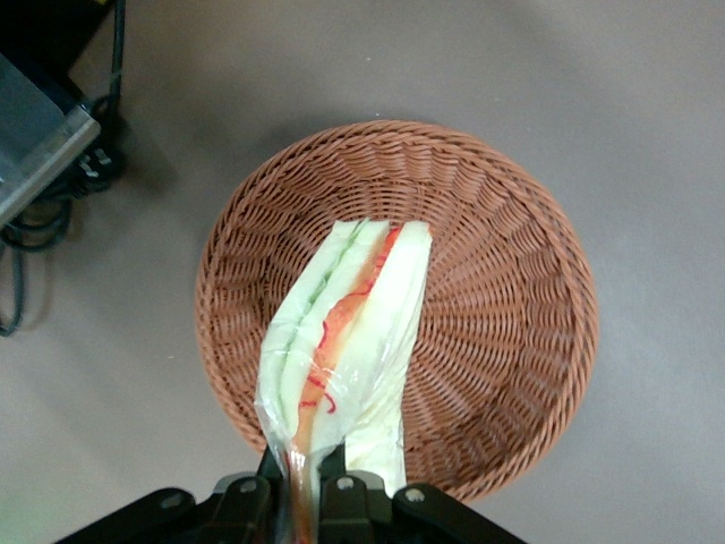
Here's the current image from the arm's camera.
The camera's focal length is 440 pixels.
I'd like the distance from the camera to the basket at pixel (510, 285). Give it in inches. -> The depth is 13.3 inches.
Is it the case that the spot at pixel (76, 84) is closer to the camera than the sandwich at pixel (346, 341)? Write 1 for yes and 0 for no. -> 0
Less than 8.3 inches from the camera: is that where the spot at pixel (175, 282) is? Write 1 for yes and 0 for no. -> 0
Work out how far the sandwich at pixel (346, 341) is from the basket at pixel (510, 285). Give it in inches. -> roughly 9.0 inches
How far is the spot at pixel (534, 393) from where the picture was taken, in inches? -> I'd estimate 12.9 inches.
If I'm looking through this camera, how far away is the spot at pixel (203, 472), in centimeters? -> 43.4 centimeters from the camera.
